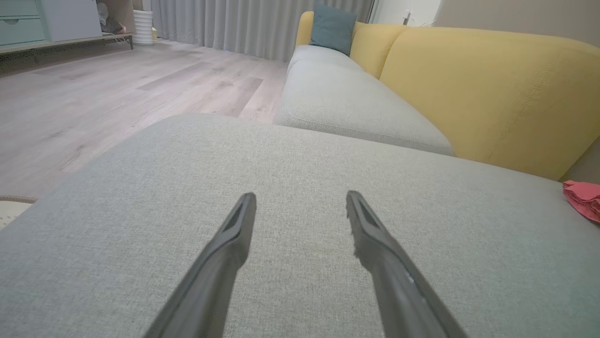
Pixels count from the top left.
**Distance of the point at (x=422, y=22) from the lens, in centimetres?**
around 170.7 centimetres

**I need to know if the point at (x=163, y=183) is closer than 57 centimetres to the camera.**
yep

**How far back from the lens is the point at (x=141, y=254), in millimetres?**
around 196 millimetres

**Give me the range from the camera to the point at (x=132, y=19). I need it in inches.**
around 91.2 inches

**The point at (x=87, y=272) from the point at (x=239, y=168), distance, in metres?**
around 0.185 metres

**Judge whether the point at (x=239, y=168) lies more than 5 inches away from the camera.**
yep

